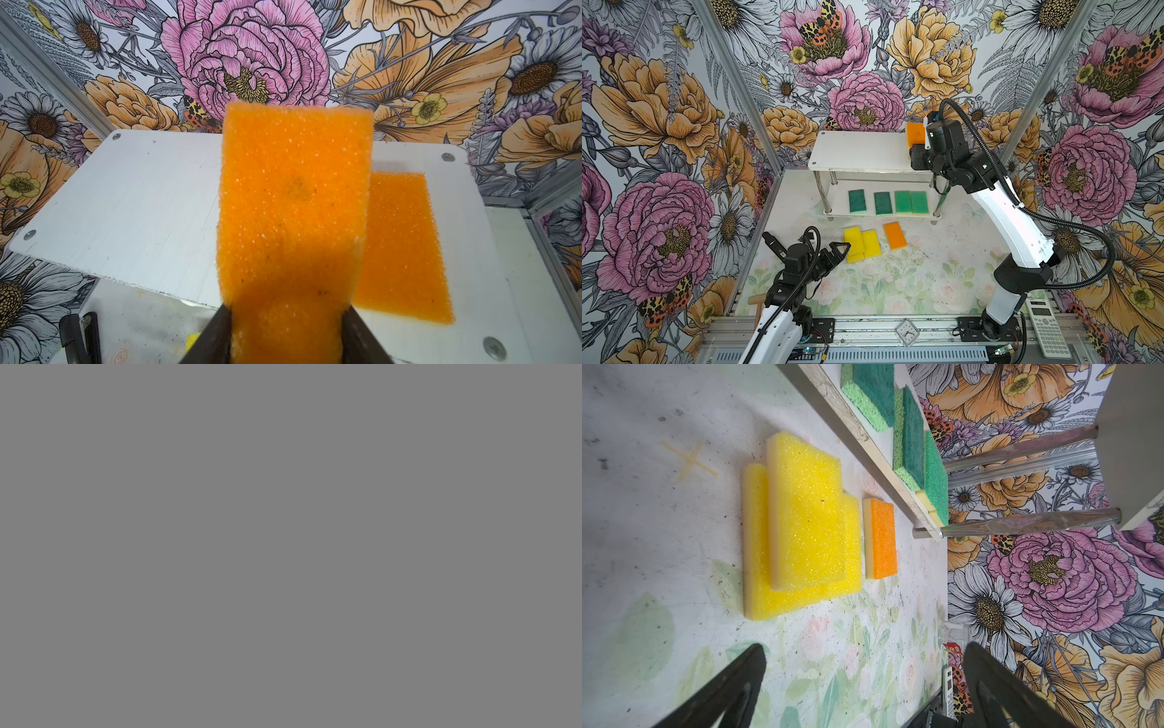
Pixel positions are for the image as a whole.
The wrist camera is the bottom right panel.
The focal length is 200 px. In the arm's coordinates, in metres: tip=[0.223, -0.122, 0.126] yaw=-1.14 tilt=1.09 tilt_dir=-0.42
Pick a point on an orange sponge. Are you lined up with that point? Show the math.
Orange sponge: at (882, 539)
Spot straight below the gripper: (737, 623)
Error right in the image ≈ 0.195 m
Error up in the image ≈ 0.087 m
Image right, in the arm's axes = (cos(yaw), sin(yaw)) = (cos(-1.14), sin(-1.14)) = (0.418, -0.909)
Image up, in the arm's axes = (-sin(yaw), cos(yaw)) = (0.909, 0.418)
Move = error right · image right + error up · image up = 0.195 · (0.418, -0.909) + 0.087 · (0.909, 0.418) = (0.161, -0.141) m
New position = tip + move = (0.223, -0.122) + (0.161, -0.141) = (0.384, -0.263) m
Distance to move = √(0.161² + (-0.141)²) = 0.214 m
Lined up (within 0.02 m)? 0.214 ≥ 0.02, so no
